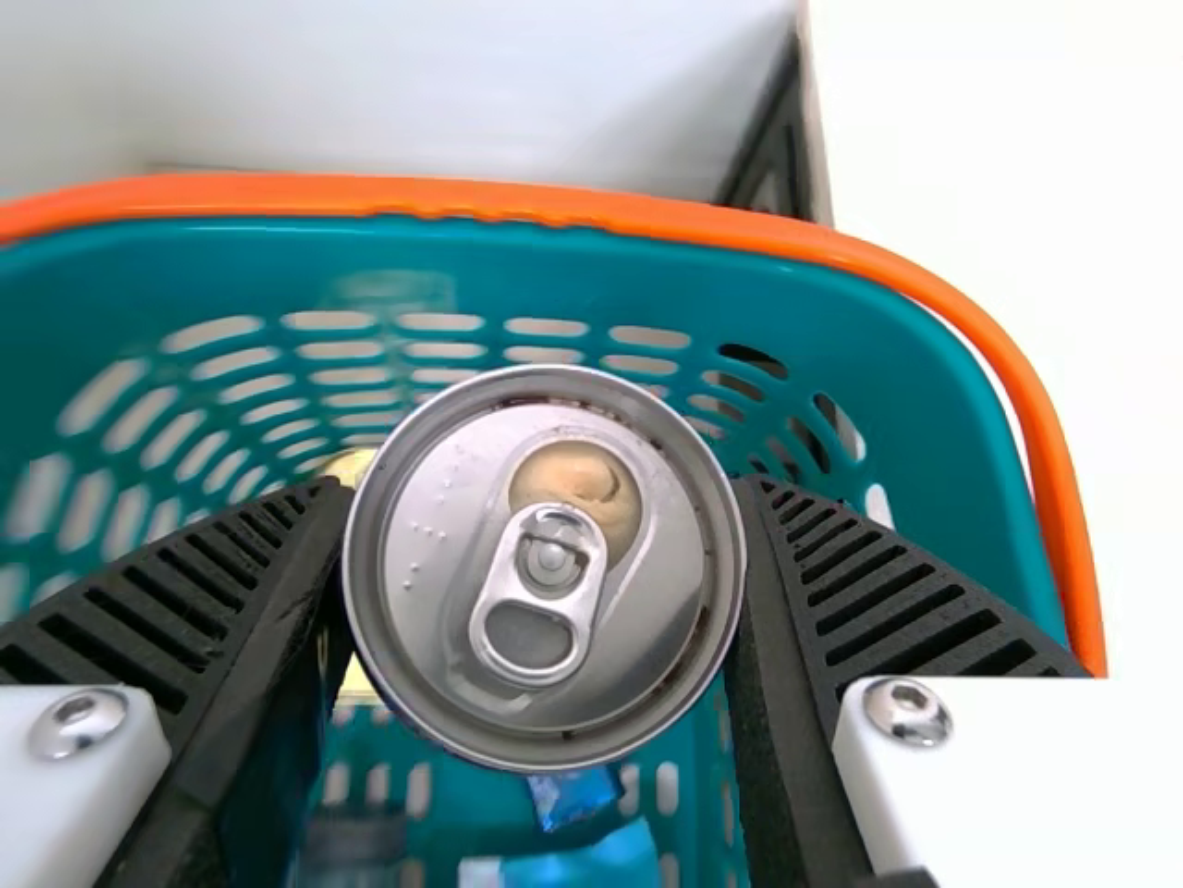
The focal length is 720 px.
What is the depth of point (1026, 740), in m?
0.064
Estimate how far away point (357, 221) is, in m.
0.187
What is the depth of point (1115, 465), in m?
0.241
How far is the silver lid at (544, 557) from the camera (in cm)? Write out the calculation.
True span ≈ 5.6 cm
Opposite edges: (544, 365), (544, 770)
Span in pixels = 770 - 365 = 405 px
Distance from the camera = focal length × true span / span in pixels = 720 × 5.6 / 405 = 10.0 cm
